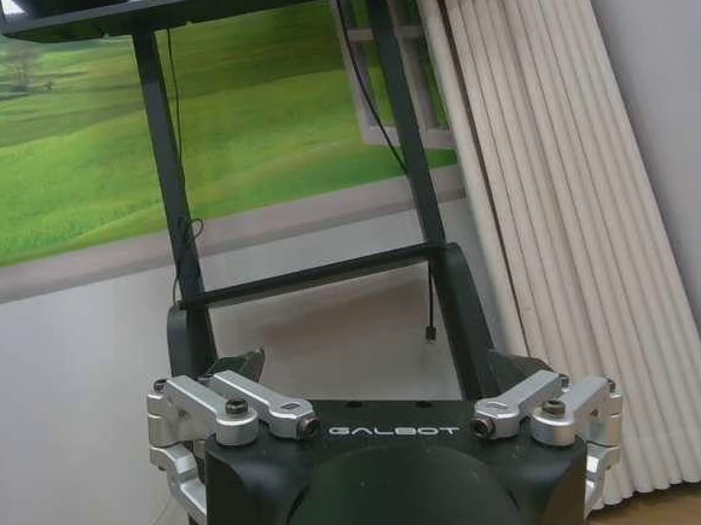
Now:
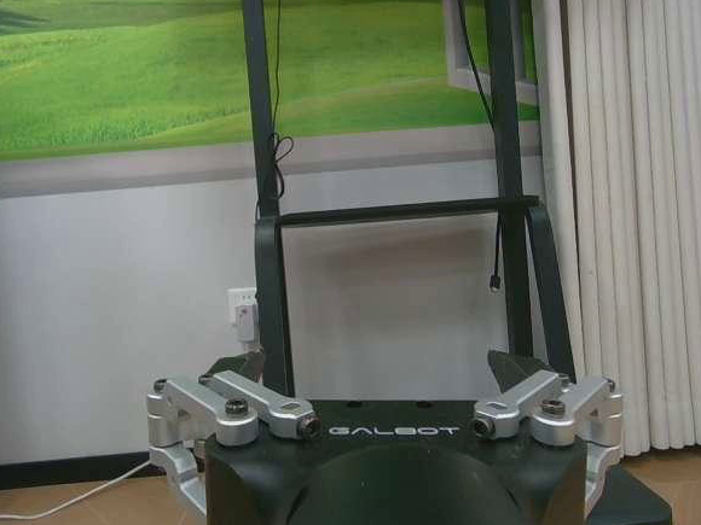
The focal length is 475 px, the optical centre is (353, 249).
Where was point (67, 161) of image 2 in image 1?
[2, 271]
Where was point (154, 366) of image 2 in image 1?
[102, 468]
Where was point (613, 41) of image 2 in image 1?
[507, 77]
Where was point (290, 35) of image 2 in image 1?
[204, 121]
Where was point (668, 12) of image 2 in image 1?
[555, 43]
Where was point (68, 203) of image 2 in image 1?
[6, 312]
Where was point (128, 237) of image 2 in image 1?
[67, 337]
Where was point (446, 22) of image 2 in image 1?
[351, 85]
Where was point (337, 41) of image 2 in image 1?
[250, 119]
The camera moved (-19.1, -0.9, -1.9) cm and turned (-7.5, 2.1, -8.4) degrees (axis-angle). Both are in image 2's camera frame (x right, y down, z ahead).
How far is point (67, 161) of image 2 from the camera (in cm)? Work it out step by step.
Same point in image 1: (2, 271)
Lens distortion: small
Without the rotation = (2, 271) rotated by (7.5, -2.1, 8.4) degrees = (-24, 154)
Parallax in x = -24 - 67 = -91 px
Pixels from centre = -24 - 353 = -377 px
Depth = (focal length * move right - pixels from centre * move ahead) / parallax = (475 * (-19.1) - (-377) * (-1.9)) / (-91) = (-9072.5 - 716.3) / (-91) = -9788.8 / (-91) = 107.6 cm
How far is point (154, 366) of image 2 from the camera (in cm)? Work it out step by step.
Same point in image 1: (102, 468)
Lens distortion: small
Without the rotation = (102, 468) rotated by (7.5, -2.1, 8.4) degrees = (67, 362)
Parallax in x = 67 - 154 = -87 px
Pixels from centre = 67 - 353 = -286 px
Depth = (focal length * move right - pixels from centre * move ahead) / parallax = (475 * (-19.1) - (-286) * (-1.9)) / (-87) = (-9072.5 - 543.4) / (-87) = -9615.9 / (-87) = 110.5 cm
